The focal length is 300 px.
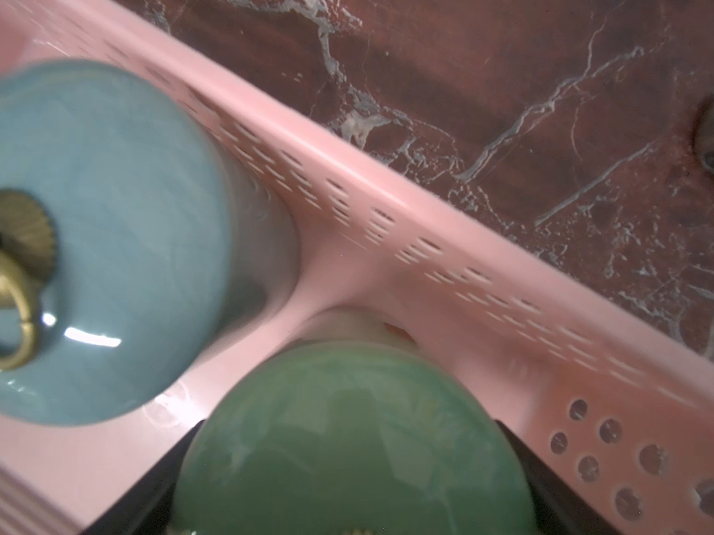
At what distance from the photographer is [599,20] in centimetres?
15.1

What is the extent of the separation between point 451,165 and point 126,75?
132mm

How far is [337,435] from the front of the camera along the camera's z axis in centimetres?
6.1

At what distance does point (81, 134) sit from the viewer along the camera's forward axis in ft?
0.197

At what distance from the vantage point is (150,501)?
63 millimetres

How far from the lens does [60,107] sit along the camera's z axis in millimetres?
61

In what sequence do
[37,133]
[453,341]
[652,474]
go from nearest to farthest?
[37,133]
[652,474]
[453,341]

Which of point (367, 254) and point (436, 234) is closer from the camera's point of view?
point (436, 234)

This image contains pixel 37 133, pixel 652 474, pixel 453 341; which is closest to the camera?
pixel 37 133

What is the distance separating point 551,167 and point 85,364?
188mm

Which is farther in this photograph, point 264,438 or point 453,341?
point 453,341

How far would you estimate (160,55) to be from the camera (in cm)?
7.0

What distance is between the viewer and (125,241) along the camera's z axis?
0.197 feet

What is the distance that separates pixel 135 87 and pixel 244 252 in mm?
41

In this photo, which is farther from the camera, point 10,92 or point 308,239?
point 308,239

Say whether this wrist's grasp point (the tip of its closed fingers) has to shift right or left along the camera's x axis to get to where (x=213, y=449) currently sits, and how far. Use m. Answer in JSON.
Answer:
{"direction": "left", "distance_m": 0.028}

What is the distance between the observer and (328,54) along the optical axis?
0.153 meters

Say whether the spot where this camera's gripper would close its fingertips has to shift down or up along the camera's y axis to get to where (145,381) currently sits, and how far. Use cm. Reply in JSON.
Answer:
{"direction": "up", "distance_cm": 2.6}

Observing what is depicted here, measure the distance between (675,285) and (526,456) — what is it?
0.448 feet

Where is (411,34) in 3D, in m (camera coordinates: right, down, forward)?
(0.027, -0.110, 0.152)

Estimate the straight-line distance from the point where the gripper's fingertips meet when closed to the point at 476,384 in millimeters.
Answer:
79

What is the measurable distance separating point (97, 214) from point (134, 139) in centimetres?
1.6

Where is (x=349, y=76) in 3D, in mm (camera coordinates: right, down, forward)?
(-4, -91, 153)

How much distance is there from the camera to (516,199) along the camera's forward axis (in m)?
0.151

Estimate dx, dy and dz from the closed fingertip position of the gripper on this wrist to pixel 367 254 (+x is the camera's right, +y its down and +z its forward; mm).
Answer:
(8, -55, 52)

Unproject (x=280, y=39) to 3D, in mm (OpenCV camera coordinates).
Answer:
(-40, -110, 153)

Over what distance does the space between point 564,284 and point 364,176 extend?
50mm
